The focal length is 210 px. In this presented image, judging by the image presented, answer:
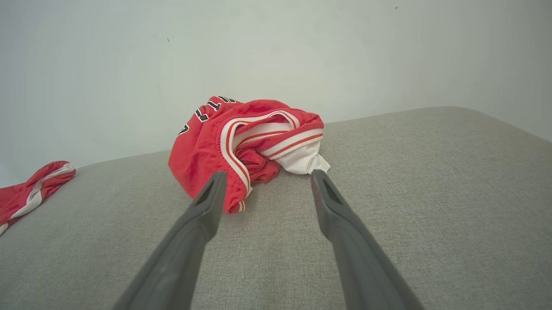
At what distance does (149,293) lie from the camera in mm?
54

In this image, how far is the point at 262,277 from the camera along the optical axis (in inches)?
7.41

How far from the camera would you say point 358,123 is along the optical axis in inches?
17.08

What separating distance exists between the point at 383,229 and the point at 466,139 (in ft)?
0.738

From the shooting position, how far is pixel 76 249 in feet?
0.846

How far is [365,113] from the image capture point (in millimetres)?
600

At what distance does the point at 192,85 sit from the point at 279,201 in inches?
19.86

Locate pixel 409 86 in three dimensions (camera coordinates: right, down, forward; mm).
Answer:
(348, -228, 556)

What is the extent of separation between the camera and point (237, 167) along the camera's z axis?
0.774 feet

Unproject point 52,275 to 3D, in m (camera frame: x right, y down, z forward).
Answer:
(-0.270, 0.124, 0.232)

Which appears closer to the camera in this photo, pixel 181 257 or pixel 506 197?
pixel 181 257

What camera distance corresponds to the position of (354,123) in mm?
433

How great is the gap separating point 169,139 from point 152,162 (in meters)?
0.275

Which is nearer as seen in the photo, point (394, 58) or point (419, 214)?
point (419, 214)

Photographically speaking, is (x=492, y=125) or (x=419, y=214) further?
(x=492, y=125)

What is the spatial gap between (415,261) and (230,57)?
587 mm

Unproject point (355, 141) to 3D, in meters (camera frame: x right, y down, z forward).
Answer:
(0.128, -0.050, 0.349)

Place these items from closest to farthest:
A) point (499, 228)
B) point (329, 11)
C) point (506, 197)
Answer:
point (499, 228) → point (506, 197) → point (329, 11)

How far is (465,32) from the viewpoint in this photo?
0.485 meters

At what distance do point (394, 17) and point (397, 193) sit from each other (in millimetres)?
482

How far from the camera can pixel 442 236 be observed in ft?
0.611

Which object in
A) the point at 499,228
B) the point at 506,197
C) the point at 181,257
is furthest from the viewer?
the point at 506,197

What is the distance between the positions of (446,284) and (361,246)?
0.147 m
